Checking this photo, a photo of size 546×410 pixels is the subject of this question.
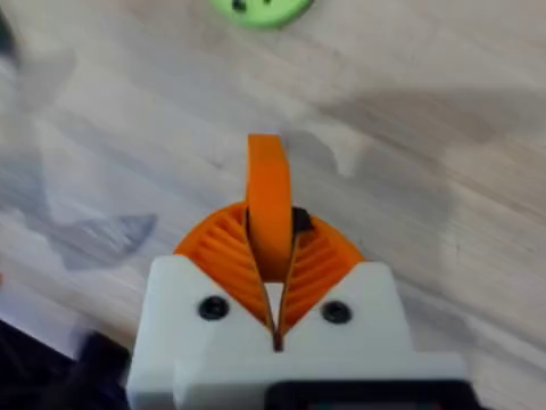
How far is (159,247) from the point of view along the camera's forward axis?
36.7 centimetres

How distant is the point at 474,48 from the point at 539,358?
0.25m

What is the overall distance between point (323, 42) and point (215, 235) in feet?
0.66

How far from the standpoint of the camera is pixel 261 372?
108mm

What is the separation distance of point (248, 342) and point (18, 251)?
351 millimetres

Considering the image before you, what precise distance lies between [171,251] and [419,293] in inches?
8.37

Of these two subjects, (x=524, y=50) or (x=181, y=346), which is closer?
(x=181, y=346)

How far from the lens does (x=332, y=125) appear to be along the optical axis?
32.4 cm

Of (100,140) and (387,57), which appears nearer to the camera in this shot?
(387,57)

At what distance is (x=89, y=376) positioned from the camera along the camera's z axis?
36.7cm

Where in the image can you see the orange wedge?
[269,205]

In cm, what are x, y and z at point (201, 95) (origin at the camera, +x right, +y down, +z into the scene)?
(-5.7, -8.8, 33.2)

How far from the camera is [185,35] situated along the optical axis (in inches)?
12.69

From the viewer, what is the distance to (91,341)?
39.2 centimetres

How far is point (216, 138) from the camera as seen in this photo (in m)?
0.34

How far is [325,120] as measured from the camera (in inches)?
12.73

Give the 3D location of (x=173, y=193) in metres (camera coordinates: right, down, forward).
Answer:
(-0.085, -0.010, 0.354)

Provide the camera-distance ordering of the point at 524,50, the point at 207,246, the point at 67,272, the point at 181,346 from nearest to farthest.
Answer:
the point at 181,346
the point at 207,246
the point at 524,50
the point at 67,272
